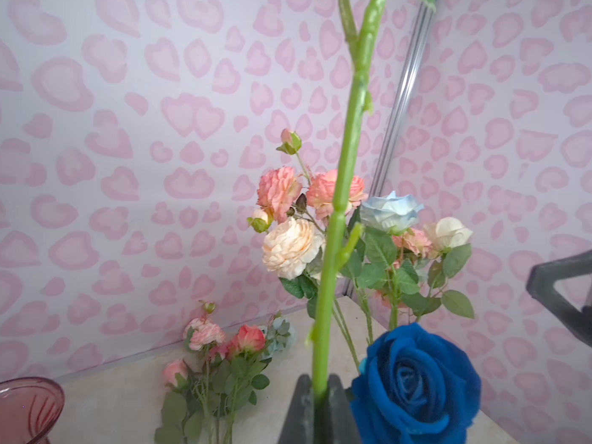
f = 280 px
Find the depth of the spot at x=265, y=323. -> About 0.844 m.
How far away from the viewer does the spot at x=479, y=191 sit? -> About 0.726 m.
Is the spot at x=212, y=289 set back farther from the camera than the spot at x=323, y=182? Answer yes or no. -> Yes.
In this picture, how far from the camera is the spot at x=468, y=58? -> About 0.734 m.
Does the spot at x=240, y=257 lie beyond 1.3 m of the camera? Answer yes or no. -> No.
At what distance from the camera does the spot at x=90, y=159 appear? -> About 0.520 m.
